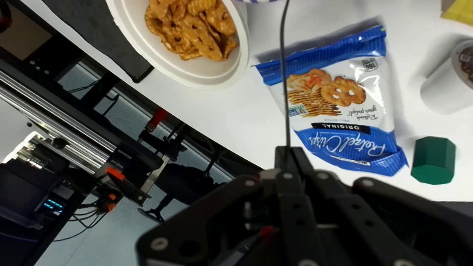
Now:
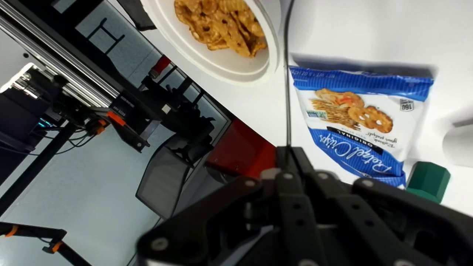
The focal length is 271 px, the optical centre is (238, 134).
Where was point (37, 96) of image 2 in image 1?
[41, 167]
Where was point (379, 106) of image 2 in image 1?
[345, 74]
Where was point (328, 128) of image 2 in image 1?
[313, 125]
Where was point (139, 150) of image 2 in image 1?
[141, 204]
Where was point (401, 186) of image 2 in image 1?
[404, 167]
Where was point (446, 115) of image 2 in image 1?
[416, 68]
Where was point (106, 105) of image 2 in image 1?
[104, 160]
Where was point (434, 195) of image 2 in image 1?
[442, 167]
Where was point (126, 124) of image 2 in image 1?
[126, 179]
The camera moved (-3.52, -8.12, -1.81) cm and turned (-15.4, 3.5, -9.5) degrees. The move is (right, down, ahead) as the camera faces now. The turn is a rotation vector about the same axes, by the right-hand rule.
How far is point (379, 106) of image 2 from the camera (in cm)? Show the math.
Same point in image 1: (345, 74)
Lens distortion: small
Without the rotation = (345, 74) rotated by (15.4, -3.5, 9.5) degrees = (350, 13)
Shift in y = 13 - 106 = -93 px
Pixels from centre = 13 - 134 = -121 px
Depth = (focal length * move down - pixels from centre * move ahead) / shift = (271 * (-8.12) - (-121) * (-1.81)) / (-93) = (-2200.52 - 219.01) / (-93) = -2419.53 / (-93) = 26.0 cm
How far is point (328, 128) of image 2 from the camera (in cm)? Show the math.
Same point in image 1: (313, 125)
Lens distortion: small
Without the rotation = (313, 125) rotated by (15.4, -3.5, 9.5) degrees = (305, 62)
Shift in y = 62 - 128 = -66 px
Pixels from centre = 62 - 134 = -72 px
Depth = (focal length * move down - pixels from centre * move ahead) / shift = (271 * (-8.12) - (-72) * (-1.81)) / (-66) = (-2200.52 - 130.32) / (-66) = -2330.84 / (-66) = 35.3 cm
